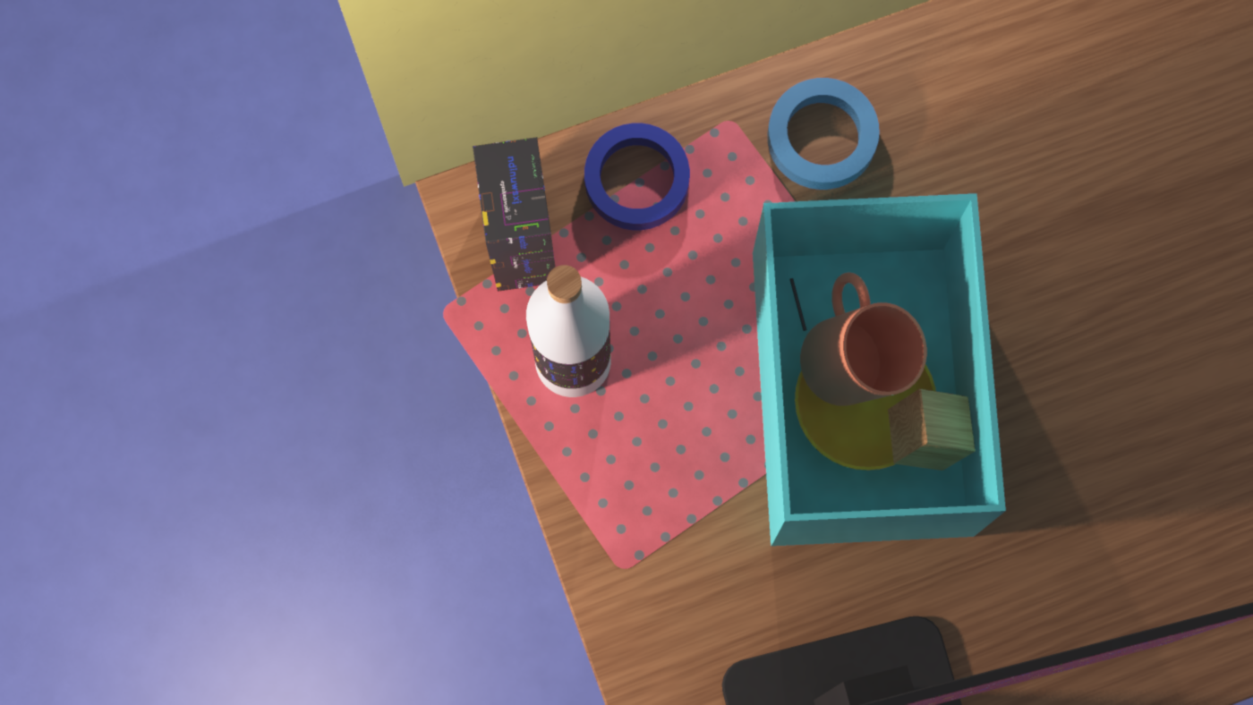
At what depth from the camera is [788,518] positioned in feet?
5.896

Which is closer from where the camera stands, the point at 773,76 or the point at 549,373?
the point at 549,373

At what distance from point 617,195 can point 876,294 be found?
28.3cm

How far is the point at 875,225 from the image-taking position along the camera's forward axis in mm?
1934

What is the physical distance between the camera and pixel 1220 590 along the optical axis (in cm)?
195.3

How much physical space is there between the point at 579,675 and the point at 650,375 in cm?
88.0

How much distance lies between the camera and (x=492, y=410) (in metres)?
2.852

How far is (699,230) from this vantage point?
203.6cm

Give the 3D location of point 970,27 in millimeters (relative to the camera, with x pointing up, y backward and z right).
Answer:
(341, -2087, 360)

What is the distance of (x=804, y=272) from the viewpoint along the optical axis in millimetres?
2022

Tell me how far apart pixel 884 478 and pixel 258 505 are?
1.152 metres

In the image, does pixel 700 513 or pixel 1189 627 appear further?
pixel 700 513

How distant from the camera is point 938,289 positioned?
201.8cm

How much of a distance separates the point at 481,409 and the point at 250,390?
334 mm

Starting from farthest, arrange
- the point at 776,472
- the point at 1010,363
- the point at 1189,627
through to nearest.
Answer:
the point at 1010,363 > the point at 776,472 > the point at 1189,627

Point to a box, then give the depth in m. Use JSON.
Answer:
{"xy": [515, 212], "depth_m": 1.853}

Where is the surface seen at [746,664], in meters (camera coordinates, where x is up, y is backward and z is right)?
(-0.301, -1.927, 0.116)

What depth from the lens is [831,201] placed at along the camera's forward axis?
1.865 m
